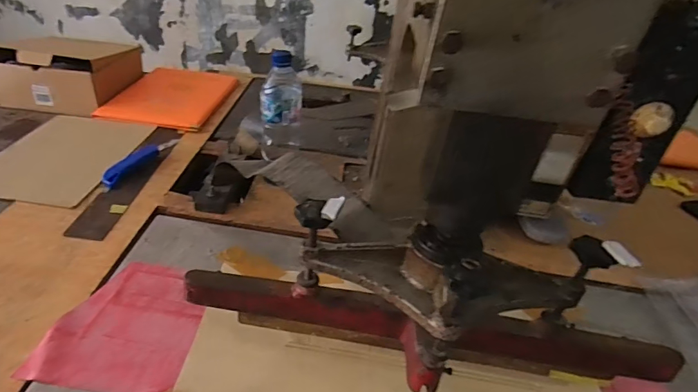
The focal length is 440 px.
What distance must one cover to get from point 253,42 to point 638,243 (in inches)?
55.32

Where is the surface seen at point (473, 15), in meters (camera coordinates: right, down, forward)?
(0.071, -0.107, 0.282)

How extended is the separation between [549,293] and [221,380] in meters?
0.331

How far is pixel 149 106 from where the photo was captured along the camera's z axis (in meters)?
1.008

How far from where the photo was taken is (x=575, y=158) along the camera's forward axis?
0.635m

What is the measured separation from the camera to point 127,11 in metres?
1.717

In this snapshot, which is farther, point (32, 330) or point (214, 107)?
point (214, 107)

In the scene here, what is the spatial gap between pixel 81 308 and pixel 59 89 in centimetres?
66.8

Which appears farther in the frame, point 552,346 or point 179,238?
point 179,238

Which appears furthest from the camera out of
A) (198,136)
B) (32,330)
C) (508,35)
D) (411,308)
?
(198,136)

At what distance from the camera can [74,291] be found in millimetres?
510

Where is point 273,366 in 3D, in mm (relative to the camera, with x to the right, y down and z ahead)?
(-85, 188, 468)

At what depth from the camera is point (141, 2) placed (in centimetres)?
168.8

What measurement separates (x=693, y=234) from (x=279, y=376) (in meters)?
0.854

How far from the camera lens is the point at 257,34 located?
1.708 metres

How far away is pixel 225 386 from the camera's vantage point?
0.436m

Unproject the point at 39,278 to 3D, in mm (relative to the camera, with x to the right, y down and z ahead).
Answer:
(-405, 108, 520)

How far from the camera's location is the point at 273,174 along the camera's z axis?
535 millimetres

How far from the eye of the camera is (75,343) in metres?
0.444

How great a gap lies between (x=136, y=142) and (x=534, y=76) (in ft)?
2.601

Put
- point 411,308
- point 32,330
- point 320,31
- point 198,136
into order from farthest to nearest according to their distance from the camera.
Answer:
1. point 320,31
2. point 198,136
3. point 32,330
4. point 411,308

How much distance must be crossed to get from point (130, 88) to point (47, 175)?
1.414 feet

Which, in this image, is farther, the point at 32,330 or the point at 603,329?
the point at 603,329
